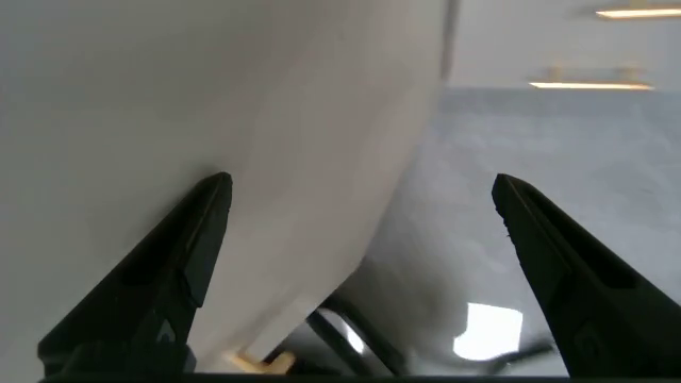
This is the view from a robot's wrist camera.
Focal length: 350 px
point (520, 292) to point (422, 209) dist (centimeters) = 26.1
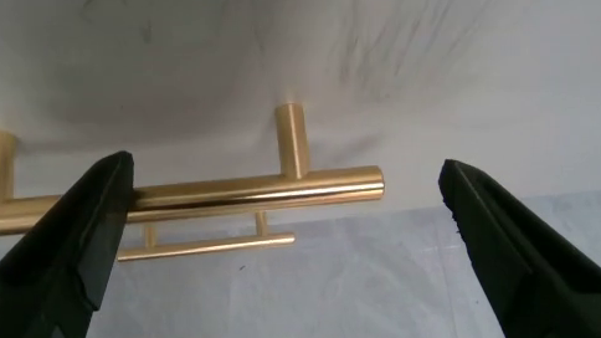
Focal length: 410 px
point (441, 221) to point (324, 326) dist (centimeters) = 21.8
